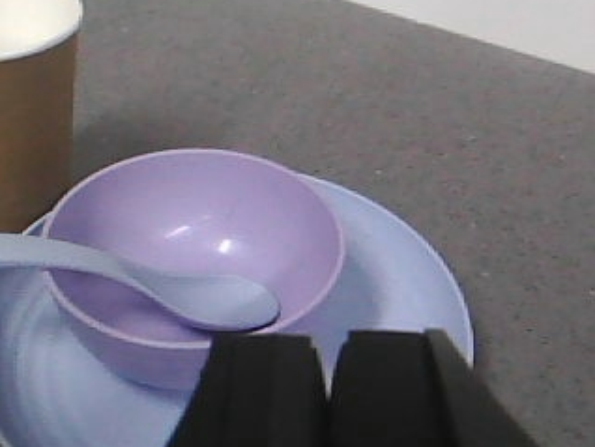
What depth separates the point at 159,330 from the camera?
0.44 metres

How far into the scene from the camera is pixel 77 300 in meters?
0.41

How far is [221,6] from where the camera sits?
28.91 inches

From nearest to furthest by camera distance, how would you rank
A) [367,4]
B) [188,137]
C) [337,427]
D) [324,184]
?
[337,427] → [324,184] → [188,137] → [367,4]

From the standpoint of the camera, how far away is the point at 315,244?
0.44 m

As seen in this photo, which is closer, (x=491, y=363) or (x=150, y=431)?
(x=150, y=431)

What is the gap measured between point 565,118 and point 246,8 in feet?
0.87

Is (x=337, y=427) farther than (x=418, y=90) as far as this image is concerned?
No

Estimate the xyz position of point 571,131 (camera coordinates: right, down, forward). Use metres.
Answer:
(0.188, -0.063, 0.629)

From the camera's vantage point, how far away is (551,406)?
0.43m

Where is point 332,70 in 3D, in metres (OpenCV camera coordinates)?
(0.025, -0.112, 0.668)

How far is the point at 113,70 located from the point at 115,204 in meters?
0.21

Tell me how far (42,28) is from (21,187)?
0.08 m

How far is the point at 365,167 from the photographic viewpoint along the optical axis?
575 millimetres

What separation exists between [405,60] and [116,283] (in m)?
0.34

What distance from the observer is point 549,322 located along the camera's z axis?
1.570 feet

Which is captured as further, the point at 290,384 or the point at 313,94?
the point at 313,94

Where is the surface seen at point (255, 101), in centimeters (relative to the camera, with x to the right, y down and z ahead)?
(-2.8, -8.2, 62.5)

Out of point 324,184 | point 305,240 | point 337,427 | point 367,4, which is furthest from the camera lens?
point 367,4

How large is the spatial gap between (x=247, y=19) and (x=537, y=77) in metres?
0.23

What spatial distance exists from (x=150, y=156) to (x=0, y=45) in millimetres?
95

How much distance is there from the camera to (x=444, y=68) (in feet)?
2.25

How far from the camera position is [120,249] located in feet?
1.51
